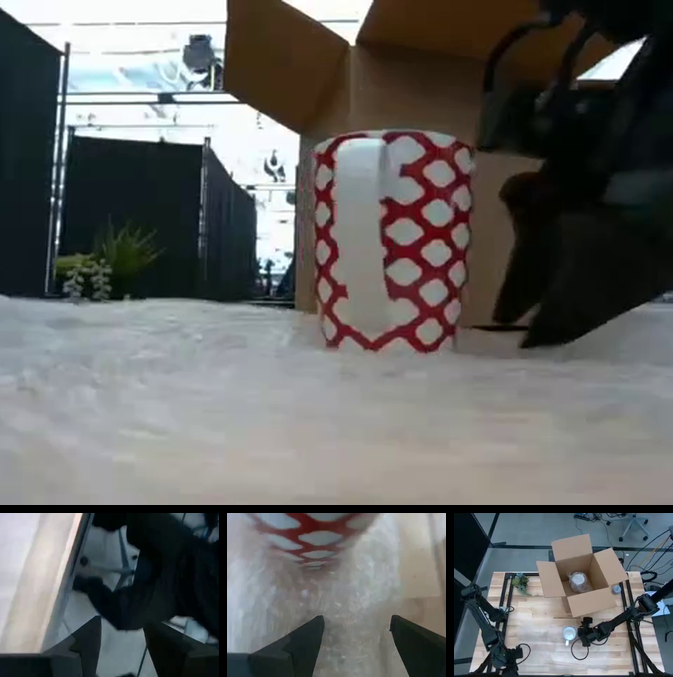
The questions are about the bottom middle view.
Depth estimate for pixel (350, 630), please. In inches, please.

4.6

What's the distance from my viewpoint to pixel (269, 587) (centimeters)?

11.2

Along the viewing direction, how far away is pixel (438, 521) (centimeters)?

16.4

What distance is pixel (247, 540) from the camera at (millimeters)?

116

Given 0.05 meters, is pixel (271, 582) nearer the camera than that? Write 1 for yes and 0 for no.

0

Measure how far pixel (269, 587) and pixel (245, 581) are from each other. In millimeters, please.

18

